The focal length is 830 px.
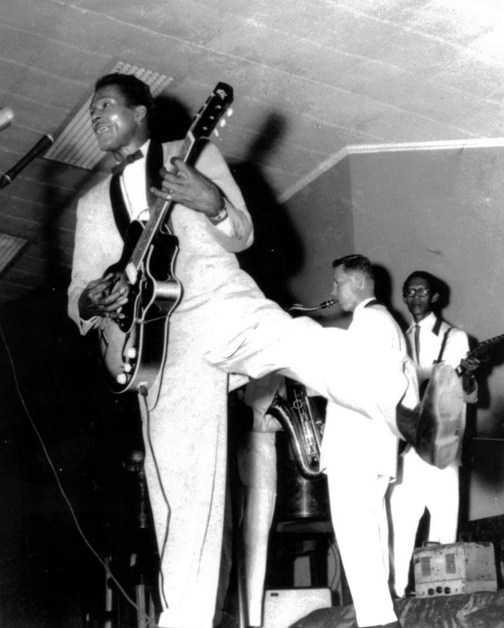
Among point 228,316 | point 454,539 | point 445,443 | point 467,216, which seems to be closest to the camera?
point 445,443

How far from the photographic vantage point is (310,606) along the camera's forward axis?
170 inches

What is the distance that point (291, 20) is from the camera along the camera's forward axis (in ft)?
16.1

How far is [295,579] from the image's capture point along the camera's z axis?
6123mm

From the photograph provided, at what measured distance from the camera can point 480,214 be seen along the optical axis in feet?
18.7

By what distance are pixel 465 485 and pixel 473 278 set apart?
1420 mm

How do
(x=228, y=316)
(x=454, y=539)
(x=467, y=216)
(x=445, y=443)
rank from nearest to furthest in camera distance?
(x=445, y=443)
(x=228, y=316)
(x=454, y=539)
(x=467, y=216)

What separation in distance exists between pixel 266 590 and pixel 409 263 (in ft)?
9.11

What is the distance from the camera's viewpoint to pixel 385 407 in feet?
8.51

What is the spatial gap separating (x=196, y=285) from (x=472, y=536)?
266cm

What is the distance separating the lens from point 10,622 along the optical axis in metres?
4.90

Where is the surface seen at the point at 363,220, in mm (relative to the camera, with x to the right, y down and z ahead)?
(859, -718, 6388)

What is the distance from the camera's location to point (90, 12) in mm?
4898

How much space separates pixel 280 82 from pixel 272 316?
3200 millimetres

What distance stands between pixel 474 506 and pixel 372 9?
10.8ft

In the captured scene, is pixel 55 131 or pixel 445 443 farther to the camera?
pixel 55 131

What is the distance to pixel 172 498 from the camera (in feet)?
9.29

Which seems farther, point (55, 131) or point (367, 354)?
point (55, 131)

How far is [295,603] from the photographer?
14.2 feet

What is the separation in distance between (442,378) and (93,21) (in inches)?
140

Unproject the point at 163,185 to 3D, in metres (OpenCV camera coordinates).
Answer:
(-0.30, -0.44, 2.86)

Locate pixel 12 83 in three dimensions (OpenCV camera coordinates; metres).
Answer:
(-1.60, -1.54, 5.55)

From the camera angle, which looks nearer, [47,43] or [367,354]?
[367,354]
